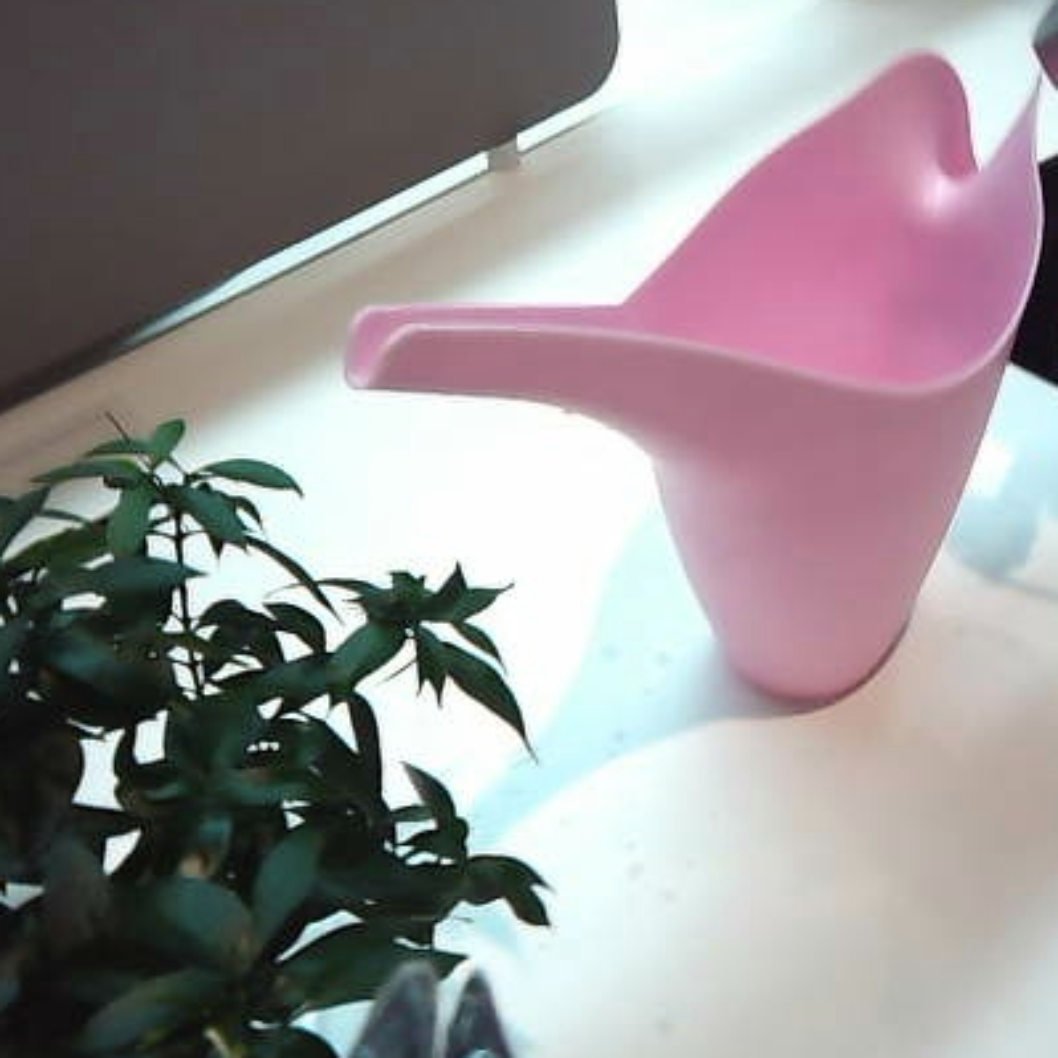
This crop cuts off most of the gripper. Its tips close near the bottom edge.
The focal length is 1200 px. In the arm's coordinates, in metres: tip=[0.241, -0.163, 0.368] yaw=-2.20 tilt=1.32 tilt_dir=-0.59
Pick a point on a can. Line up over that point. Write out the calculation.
Can: pixel (831, 428)
Going straight down, the gripper lands: below the image
Error right in the image ≈ 0.069 m
Error up in the image ≈ 0.254 m
Image right, in the arm's axes = (cos(yaw), sin(yaw)) = (cos(-2.20), sin(-2.20)) = (-0.589, -0.808)
Image up, in the arm's axes = (-sin(yaw), cos(yaw)) = (0.808, -0.589)
Move = error right × image right + error up × image up = 0.069 × (-0.589, -0.808) + 0.254 × (0.808, -0.589) = (0.165, -0.205) m
New position = tip + move = (0.241, -0.163) + (0.165, -0.205) = (0.406, -0.368) m
Length of the move = √(0.165² + (-0.205)²) = 0.263 m
Lined up to begin with (within 0.02 m)? 0.263 ≥ 0.02, so no
